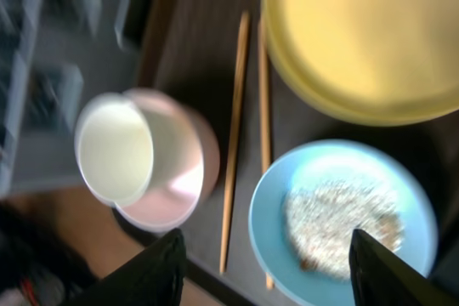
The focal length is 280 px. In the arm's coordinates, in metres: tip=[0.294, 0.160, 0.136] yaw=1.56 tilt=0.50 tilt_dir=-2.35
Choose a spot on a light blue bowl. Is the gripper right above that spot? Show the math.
Light blue bowl: pixel (326, 157)
Spot straight below the gripper: (327, 181)
Error right in the image: about 0.001 m
Error up in the image: about 0.020 m
Image right, in the arm's axes = (cos(yaw), sin(yaw)) = (cos(1.56), sin(1.56)) = (0.011, 1.000)
Image up, in the arm's axes = (-sin(yaw), cos(yaw)) = (-1.000, 0.011)
Move = error right * image right + error up * image up = 0.001 * (0.011, 1.000) + 0.020 * (-1.000, 0.011) = (-0.020, 0.001) m
Target = tip + move = (0.294, 0.160) + (-0.020, 0.001) = (0.274, 0.161) m
Distance to move = sqrt((-0.020)^2 + 0.001^2) = 0.02002 m
Lined up (within 0.02 m)? 0.02002 >= 0.02, so no
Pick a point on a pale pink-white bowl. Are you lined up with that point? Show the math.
Pale pink-white bowl: pixel (160, 212)
Spot straight below the gripper: (327, 181)
Error right in the image: about -0.134 m
Error up in the image: about -0.029 m
Image right, in the arm's axes = (cos(yaw), sin(yaw)) = (cos(1.56), sin(1.56)) = (0.011, 1.000)
Image up, in the arm's axes = (-sin(yaw), cos(yaw)) = (-1.000, 0.011)
Move = error right * image right + error up * image up = -0.134 * (0.011, 1.000) + (-0.029) * (-1.000, 0.011) = (0.028, -0.134) m
Target = tip + move = (0.294, 0.160) + (0.028, -0.134) = (0.322, 0.026) m
Distance to move = sqrt(0.028^2 + (-0.134)^2) = 0.137 m
Lined up (within 0.02 m)? 0.137 >= 0.02, so no
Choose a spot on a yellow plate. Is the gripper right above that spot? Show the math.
Yellow plate: pixel (388, 62)
Spot straight below the gripper: (327, 181)
Error right in the image: about 0.042 m
Error up in the image: about 0.091 m
Image right, in the arm's axes = (cos(yaw), sin(yaw)) = (cos(1.56), sin(1.56)) = (0.011, 1.000)
Image up, in the arm's axes = (-sin(yaw), cos(yaw)) = (-1.000, 0.011)
Move = error right * image right + error up * image up = 0.042 * (0.011, 1.000) + 0.091 * (-1.000, 0.011) = (-0.091, 0.043) m
Target = tip + move = (0.294, 0.160) + (-0.091, 0.043) = (0.203, 0.203) m
Distance to move = sqrt((-0.091)^2 + 0.043^2) = 0.101 m
Lined up (within 0.02 m)? 0.101 >= 0.02, so no
